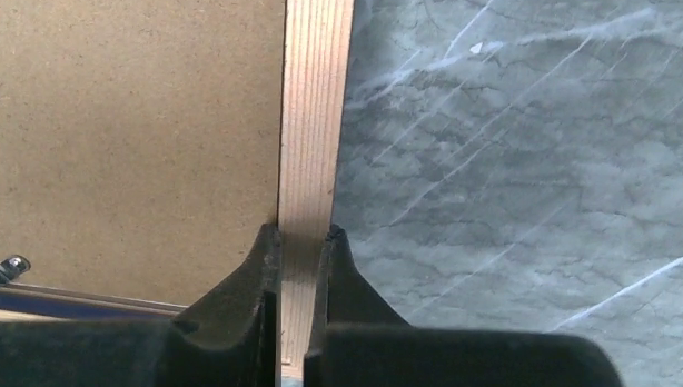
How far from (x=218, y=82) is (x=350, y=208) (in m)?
0.056

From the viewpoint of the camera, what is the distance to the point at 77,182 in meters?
0.149

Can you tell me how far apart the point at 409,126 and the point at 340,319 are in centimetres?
7.3

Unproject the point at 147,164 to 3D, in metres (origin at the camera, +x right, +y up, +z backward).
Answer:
(-0.059, 0.009, -0.144)

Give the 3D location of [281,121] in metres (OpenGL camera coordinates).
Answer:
(-0.015, 0.018, -0.123)

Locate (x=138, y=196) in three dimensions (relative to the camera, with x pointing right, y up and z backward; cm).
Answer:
(-6.4, -0.1, -15.1)

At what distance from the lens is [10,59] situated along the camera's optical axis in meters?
0.129

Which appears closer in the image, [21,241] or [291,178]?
[291,178]

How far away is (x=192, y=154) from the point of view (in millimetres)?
142

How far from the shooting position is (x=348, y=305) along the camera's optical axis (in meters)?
0.086

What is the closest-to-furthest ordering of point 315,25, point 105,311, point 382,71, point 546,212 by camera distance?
point 315,25
point 382,71
point 546,212
point 105,311

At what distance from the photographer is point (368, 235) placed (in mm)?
159

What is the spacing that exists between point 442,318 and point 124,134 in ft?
0.408

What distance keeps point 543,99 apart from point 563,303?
3.02 inches

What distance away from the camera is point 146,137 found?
0.459 ft

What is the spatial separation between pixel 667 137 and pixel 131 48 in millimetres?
149

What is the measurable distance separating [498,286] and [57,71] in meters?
0.153

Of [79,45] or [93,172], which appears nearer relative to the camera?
[79,45]

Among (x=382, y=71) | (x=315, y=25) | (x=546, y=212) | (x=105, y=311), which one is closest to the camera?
(x=315, y=25)

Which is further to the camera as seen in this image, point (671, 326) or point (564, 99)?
point (671, 326)

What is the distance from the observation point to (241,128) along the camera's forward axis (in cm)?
13.7

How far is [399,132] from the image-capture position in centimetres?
13.9

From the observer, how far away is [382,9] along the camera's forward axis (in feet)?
0.399
